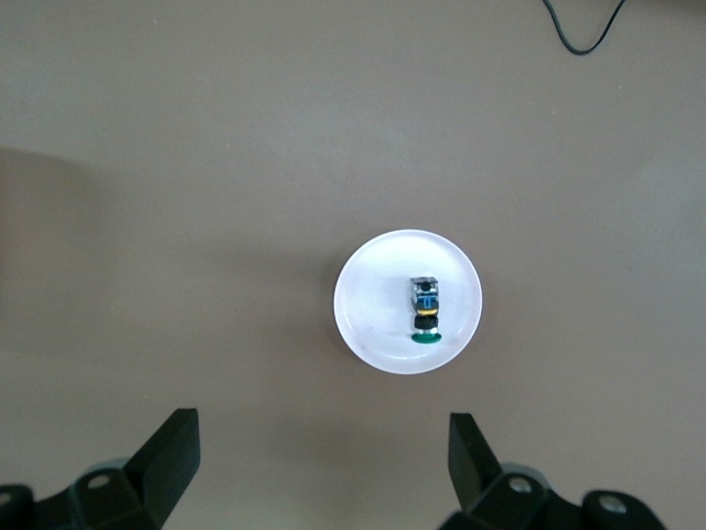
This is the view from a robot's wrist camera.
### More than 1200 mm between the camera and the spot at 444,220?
No

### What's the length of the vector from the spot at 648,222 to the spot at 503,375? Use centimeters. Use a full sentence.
A straight line from the spot at 648,222 to the spot at 503,375 would be 27.1 cm long.

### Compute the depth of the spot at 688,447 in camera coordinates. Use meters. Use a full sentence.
The z-distance from the camera to the spot at 688,447 is 0.591 m.

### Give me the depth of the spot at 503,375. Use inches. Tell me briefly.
The spot at 503,375 sits 22.5 in from the camera.

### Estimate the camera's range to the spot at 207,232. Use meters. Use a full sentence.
Seen from the camera, the spot at 207,232 lies at a depth of 0.539 m.

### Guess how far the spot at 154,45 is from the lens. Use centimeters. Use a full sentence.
From the viewpoint of this photo, the spot at 154,45 is 50.5 cm away.

